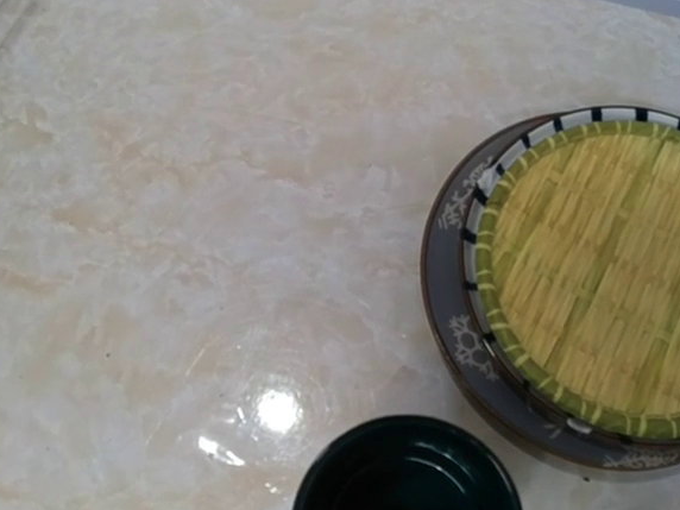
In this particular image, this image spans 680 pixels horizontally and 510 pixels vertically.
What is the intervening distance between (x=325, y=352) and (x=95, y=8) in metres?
0.351

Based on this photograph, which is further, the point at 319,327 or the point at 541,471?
the point at 319,327

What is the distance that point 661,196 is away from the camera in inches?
12.46

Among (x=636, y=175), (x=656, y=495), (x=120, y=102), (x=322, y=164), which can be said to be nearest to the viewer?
(x=656, y=495)

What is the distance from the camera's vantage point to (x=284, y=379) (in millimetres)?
327

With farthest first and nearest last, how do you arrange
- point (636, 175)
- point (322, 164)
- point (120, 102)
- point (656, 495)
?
point (120, 102), point (322, 164), point (636, 175), point (656, 495)

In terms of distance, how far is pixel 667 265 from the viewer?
303 millimetres

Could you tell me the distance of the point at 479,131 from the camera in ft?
1.263

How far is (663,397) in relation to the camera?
26.9 cm

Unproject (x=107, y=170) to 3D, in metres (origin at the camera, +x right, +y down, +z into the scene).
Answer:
(-0.158, -0.058, 0.394)

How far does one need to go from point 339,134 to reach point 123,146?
149mm

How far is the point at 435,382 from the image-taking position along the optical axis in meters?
0.320

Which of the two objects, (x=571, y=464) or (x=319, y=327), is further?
(x=319, y=327)

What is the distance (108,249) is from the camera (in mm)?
369

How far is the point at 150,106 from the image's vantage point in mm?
415

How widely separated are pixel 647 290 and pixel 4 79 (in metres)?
0.484

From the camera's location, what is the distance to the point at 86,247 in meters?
0.371

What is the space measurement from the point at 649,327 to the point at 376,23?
0.932ft

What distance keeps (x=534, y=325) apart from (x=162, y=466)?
21.0 cm

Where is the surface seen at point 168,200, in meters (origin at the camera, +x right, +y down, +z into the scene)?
(-0.110, -0.035, 0.380)

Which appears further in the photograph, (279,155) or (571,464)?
(279,155)

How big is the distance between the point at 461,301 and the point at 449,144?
0.377 feet

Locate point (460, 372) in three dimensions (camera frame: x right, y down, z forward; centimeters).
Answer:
(6.1, 5.9, 29.9)
